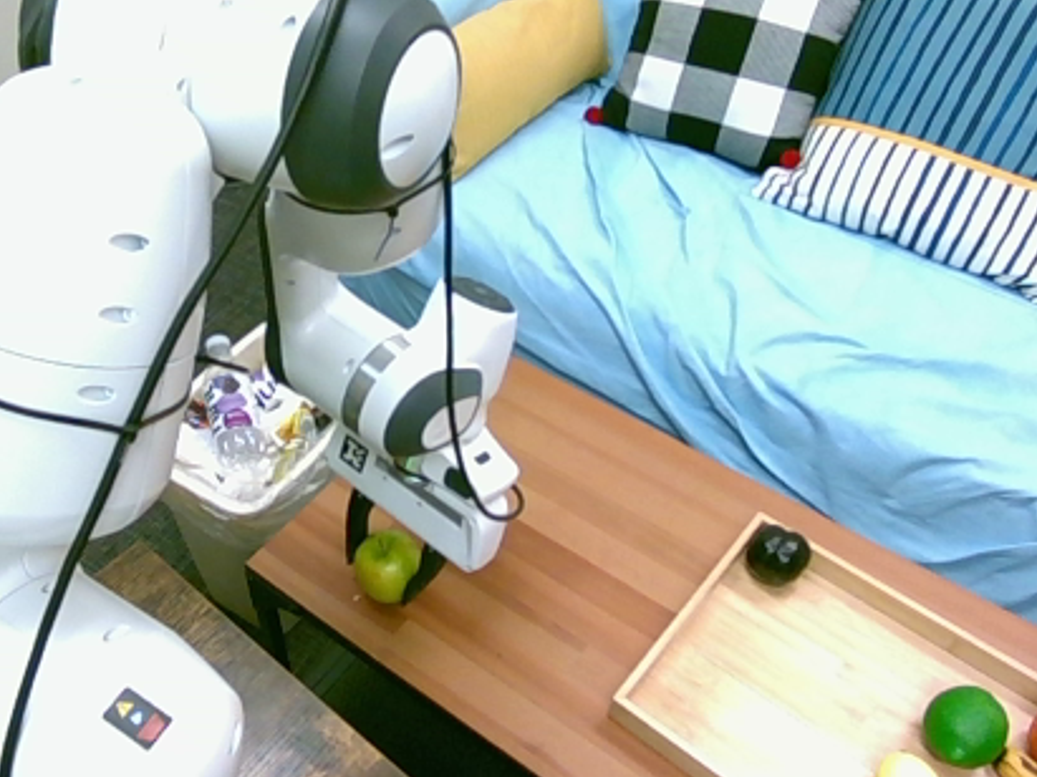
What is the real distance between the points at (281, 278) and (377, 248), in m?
0.169
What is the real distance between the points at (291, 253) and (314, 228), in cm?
8.6
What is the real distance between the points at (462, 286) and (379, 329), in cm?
8.7
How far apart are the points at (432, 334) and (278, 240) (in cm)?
15.9
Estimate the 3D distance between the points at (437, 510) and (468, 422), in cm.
13.2
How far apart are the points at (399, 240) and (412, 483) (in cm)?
38.6
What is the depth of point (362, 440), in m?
0.995
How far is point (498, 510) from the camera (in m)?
0.930
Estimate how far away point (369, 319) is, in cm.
83.9
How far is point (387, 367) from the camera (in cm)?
80.4
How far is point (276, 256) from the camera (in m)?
0.760
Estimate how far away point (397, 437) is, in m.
0.807
